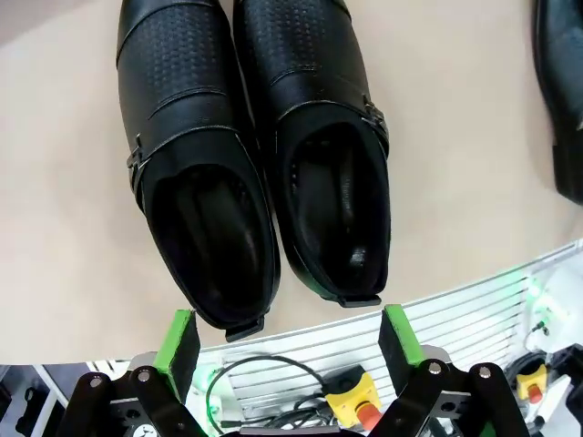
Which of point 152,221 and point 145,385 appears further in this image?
point 152,221

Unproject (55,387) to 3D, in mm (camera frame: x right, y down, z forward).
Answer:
(-1258, 874, 1281)

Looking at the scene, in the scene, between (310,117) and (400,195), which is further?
(400,195)

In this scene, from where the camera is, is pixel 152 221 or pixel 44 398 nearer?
pixel 152 221

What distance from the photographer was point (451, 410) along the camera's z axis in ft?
0.281

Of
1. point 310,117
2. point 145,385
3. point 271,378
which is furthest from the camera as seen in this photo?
point 271,378

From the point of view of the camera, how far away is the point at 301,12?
0.173 m

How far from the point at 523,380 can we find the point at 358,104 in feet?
2.630

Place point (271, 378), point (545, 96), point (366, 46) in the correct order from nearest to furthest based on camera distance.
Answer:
1. point (366, 46)
2. point (545, 96)
3. point (271, 378)

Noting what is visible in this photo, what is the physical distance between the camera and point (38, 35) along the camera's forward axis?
180mm

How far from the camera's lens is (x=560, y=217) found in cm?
32.8

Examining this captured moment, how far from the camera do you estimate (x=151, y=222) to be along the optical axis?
0.549 ft

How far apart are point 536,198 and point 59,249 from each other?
49.8 centimetres

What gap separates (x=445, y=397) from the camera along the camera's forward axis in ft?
0.273

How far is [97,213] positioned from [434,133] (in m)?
0.295

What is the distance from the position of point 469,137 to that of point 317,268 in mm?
206

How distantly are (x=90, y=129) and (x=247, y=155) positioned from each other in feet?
0.494

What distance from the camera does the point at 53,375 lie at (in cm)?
127.9

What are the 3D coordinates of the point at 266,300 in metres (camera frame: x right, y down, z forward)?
(-0.014, 0.045, 0.189)

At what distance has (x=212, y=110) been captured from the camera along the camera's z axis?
0.154 metres

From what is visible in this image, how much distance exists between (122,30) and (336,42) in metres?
0.142

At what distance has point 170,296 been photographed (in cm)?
27.2

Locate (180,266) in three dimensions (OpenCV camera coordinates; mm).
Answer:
(-66, 26, 189)
